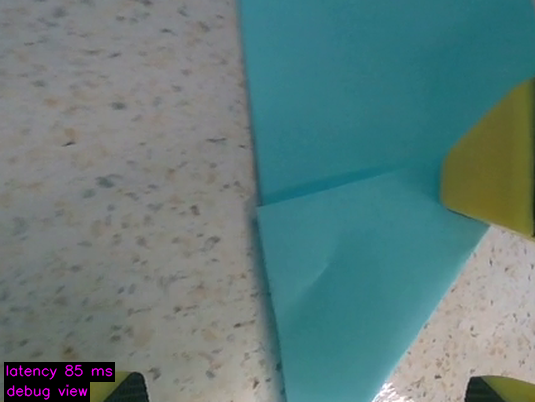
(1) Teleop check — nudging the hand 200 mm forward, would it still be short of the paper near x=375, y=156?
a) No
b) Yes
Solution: a) No
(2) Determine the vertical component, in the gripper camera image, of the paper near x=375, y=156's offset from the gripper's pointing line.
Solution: up by 10 mm
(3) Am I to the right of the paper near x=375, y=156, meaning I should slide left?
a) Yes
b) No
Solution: b) No
